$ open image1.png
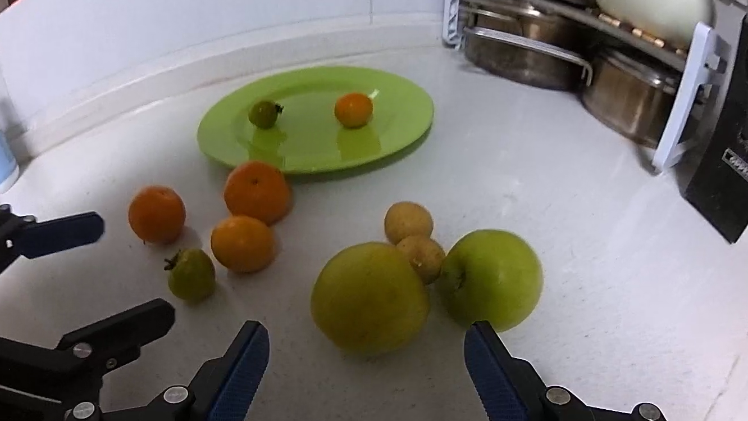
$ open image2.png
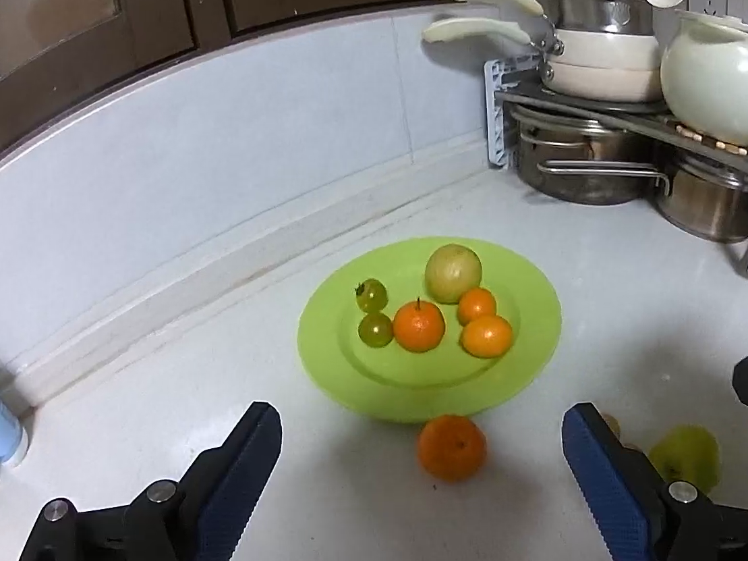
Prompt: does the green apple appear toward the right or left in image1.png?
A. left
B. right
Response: B

